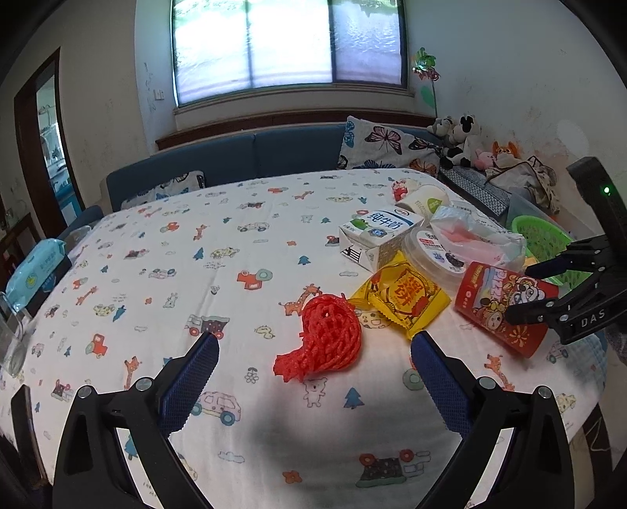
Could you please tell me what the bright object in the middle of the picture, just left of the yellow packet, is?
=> It is a bunched-up piece of red foam netting, like the kind used to protect fruit.
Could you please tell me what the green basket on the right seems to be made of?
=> Plastic
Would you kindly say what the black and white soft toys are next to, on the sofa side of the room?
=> The butterfly cushion
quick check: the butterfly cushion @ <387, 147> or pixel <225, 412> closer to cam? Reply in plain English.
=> Pixel <225, 412> is nearer.
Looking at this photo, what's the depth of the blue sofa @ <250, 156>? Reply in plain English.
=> Roughly 119.4 centimeters.
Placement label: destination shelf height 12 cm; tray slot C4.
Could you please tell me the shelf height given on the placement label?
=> The shelf height given is 12 cm.
